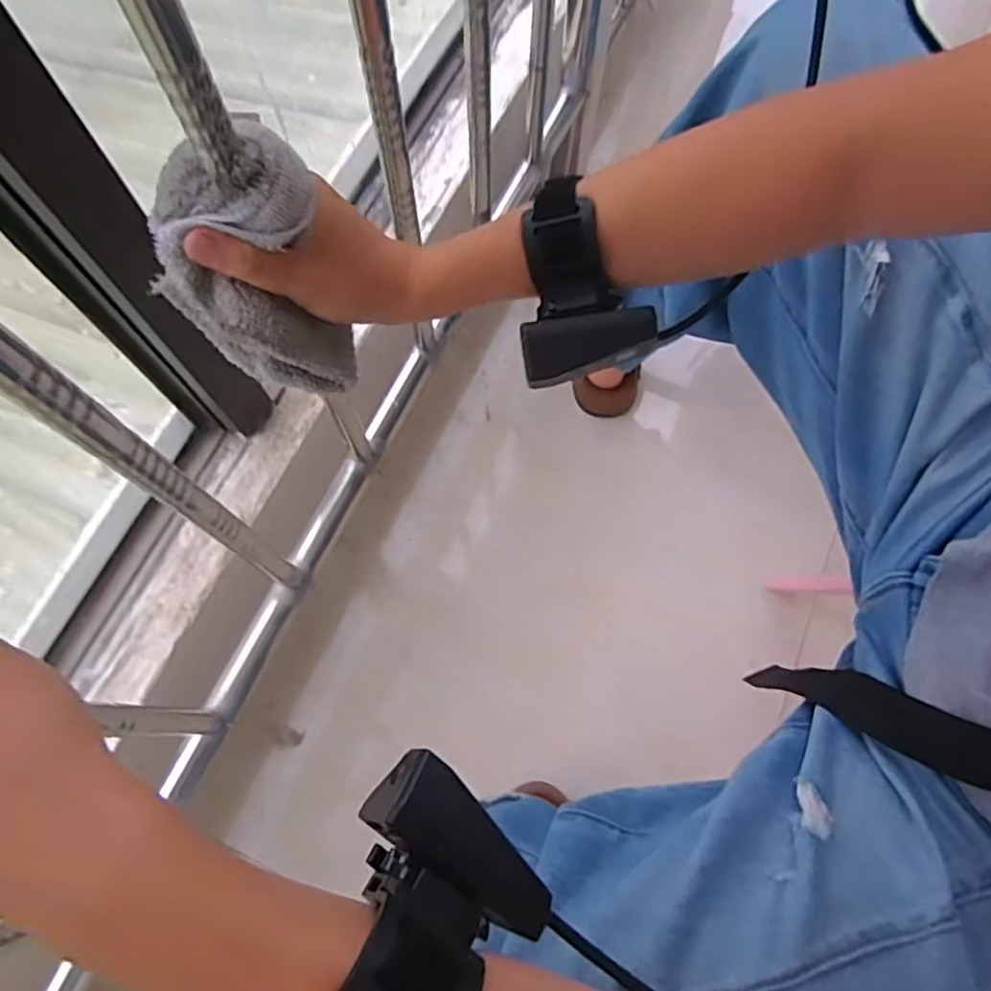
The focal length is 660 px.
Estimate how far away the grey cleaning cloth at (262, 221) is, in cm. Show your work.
Endpoints: (238, 113), (305, 391)
Actual size ≈ 13.6 cm
Apparent size = √((305 - 238)² + (391 - 113)²) = 286 px
Distance = focal length × actual size / apparent size = 660 × 13.6 / 286 = 31.4 cm
